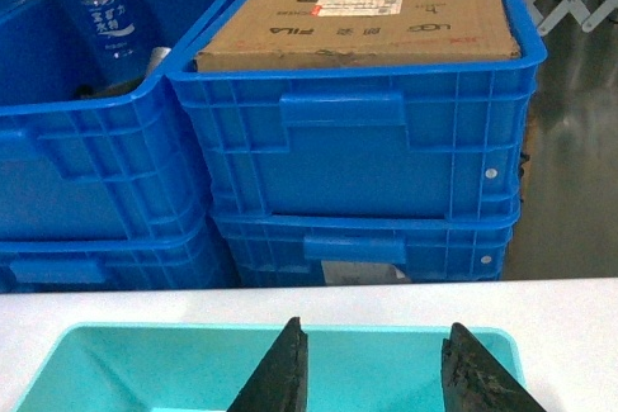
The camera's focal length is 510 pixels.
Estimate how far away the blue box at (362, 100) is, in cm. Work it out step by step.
True size: about 29.3 cm
Edge pixels: (193, 124), (534, 77)
Size in the image = sqrt((534 - 193)^2 + (124 - 77)^2) = 344 px
Depth = focal length * true size / size in the image = 510 * 29.3 / 344 = 43.4 cm
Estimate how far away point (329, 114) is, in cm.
42.1
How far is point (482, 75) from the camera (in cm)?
39.6
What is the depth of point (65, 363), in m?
0.36
